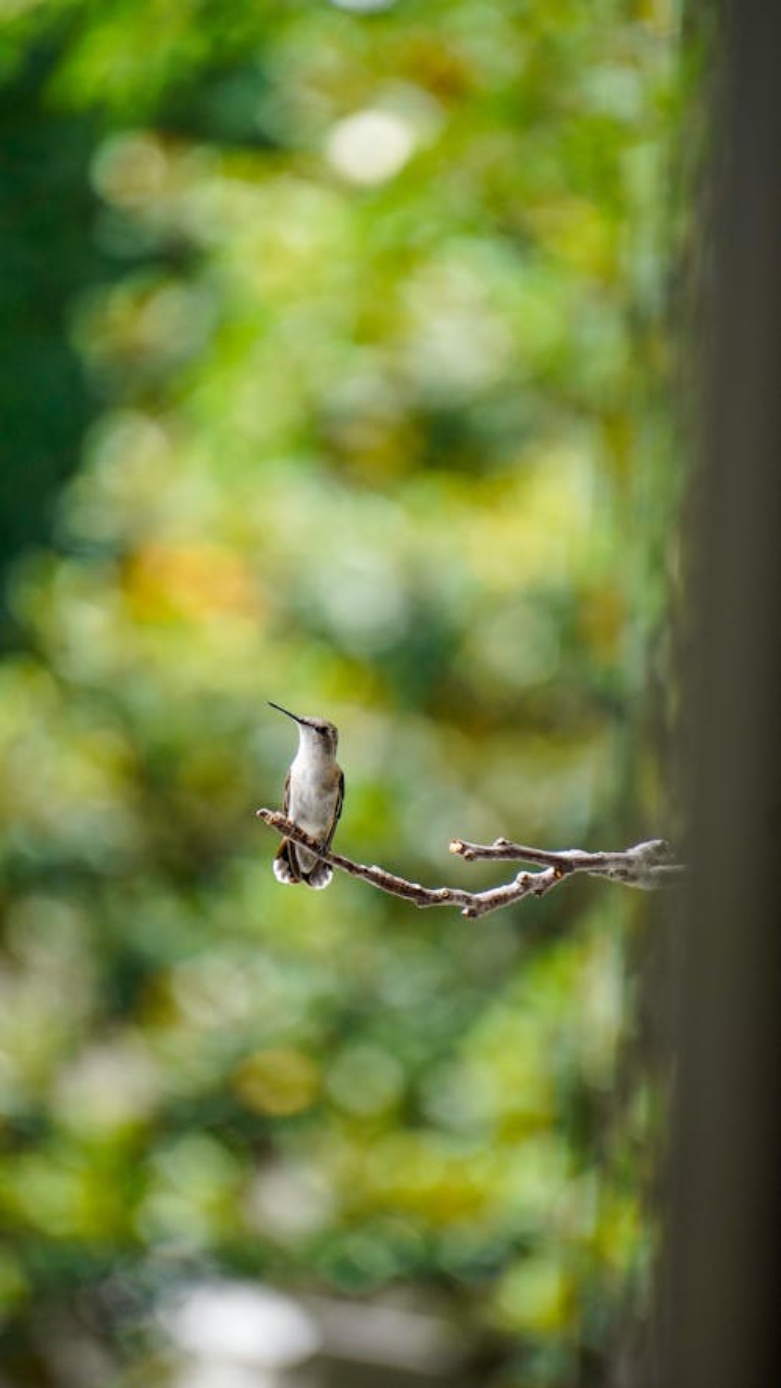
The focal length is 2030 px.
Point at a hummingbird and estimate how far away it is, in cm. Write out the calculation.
Position in the image: (310, 801)
Edges: (306, 884), (317, 718)
Apparent span = √((317 − 306)² + (884 − 718)²) = 166 px
Physical span ≈ 7.4 cm
Depth = focal length × physical span / apparent span = 2030 × 7.4 / 166 = 90.5 cm
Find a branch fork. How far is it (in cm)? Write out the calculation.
Position in the image: (550, 871)
Edges: (256, 815), (681, 875)
Apparent span = √((681 − 256)² + (875 − 815)²) = 429 px
Physical span ≈ 17.3 cm
Depth = focal length × physical span / apparent span = 2030 × 17.3 / 429 = 81.9 cm
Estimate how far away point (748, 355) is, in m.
1.003
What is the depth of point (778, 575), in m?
0.973
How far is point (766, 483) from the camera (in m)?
0.982
